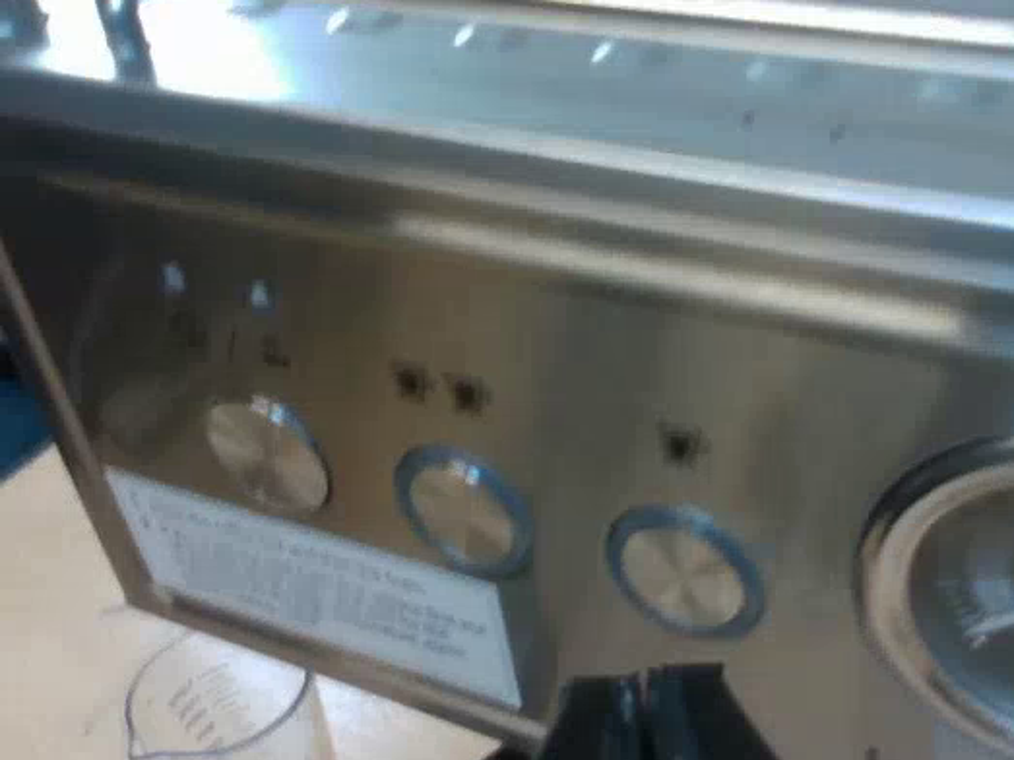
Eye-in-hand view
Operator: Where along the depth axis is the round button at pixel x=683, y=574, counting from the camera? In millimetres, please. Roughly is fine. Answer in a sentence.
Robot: The depth is 139 millimetres.
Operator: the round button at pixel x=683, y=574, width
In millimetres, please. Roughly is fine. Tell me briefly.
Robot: Probably around 20 millimetres.
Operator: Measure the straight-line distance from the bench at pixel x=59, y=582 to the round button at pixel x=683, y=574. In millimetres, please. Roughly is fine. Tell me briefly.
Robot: 483 millimetres or so.
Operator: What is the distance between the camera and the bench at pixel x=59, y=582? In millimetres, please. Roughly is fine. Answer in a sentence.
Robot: It's roughly 540 millimetres from the lens.
